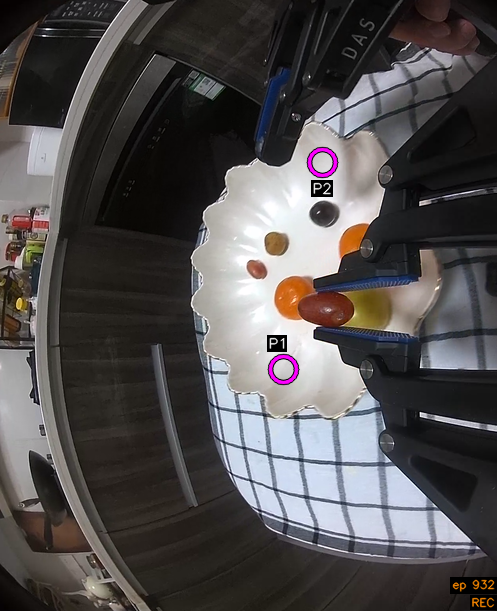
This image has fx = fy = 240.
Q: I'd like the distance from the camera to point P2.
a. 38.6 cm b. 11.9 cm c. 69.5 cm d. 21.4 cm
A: d. 21.4 cm
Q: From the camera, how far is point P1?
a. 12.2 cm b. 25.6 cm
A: b. 25.6 cm
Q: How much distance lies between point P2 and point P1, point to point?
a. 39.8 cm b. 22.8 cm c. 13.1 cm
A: b. 22.8 cm
